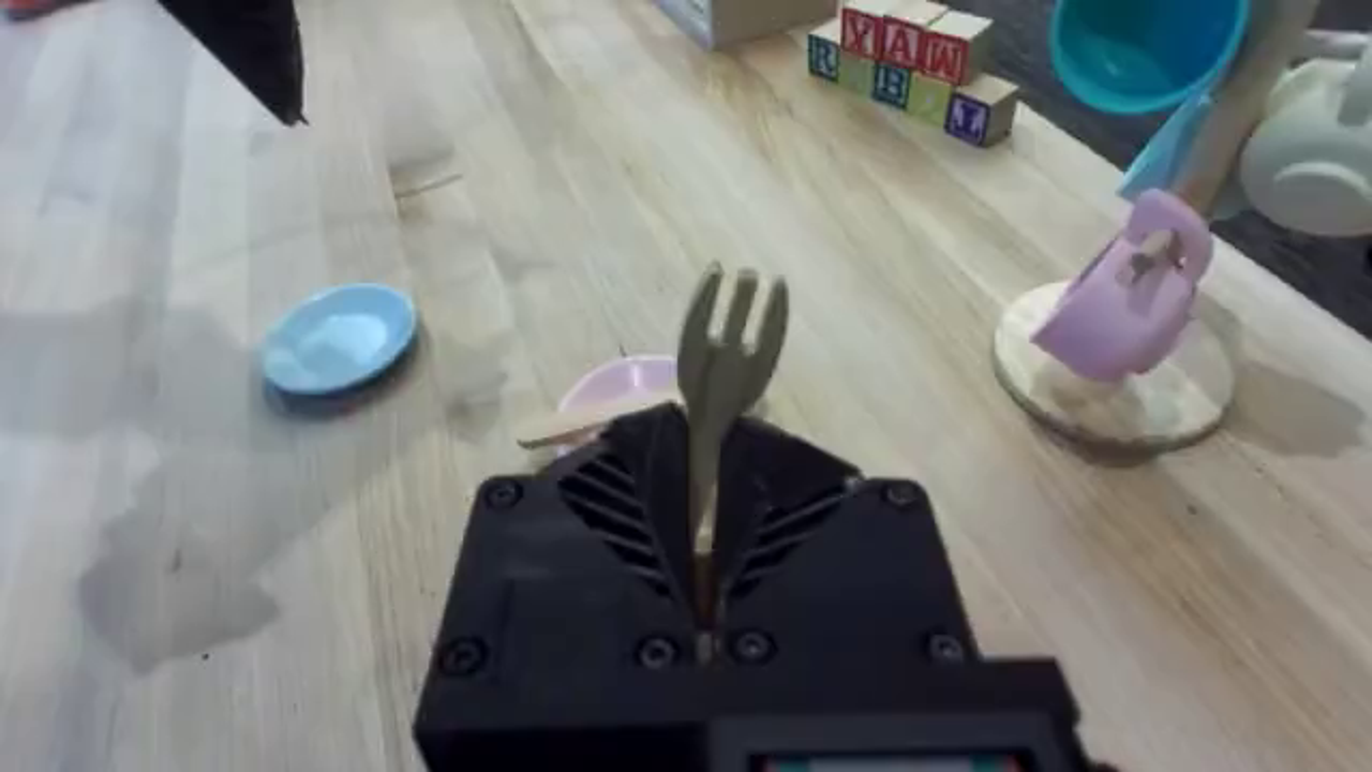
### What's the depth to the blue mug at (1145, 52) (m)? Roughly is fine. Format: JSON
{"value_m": 0.27}

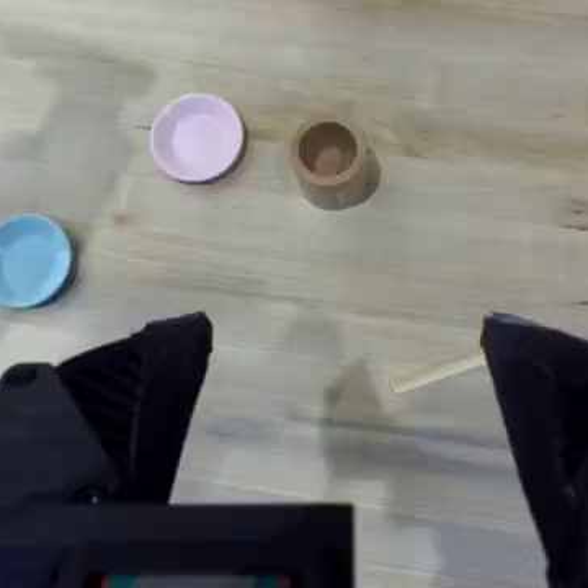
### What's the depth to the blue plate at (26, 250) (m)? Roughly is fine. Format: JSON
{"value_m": 0.50}

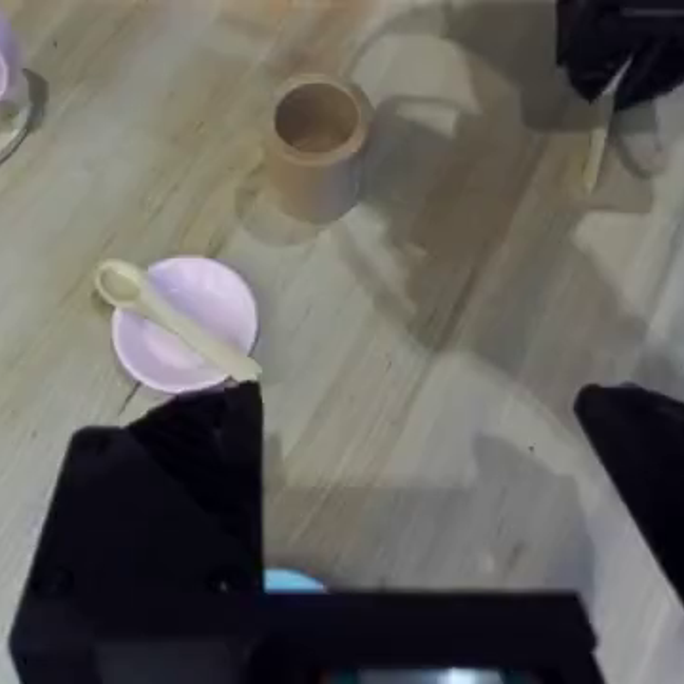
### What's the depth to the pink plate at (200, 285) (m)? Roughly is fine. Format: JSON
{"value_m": 0.39}

